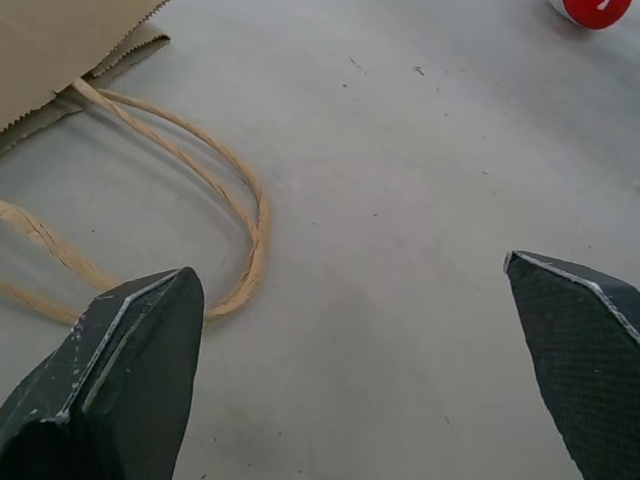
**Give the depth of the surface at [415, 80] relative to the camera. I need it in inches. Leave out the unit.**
9.1

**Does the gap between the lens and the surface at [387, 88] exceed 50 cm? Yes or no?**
No.

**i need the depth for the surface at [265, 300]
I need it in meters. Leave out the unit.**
0.135

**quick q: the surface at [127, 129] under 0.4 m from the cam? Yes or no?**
Yes.

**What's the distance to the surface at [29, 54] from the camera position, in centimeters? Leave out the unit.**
14.6

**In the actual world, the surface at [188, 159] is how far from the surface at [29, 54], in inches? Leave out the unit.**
2.4

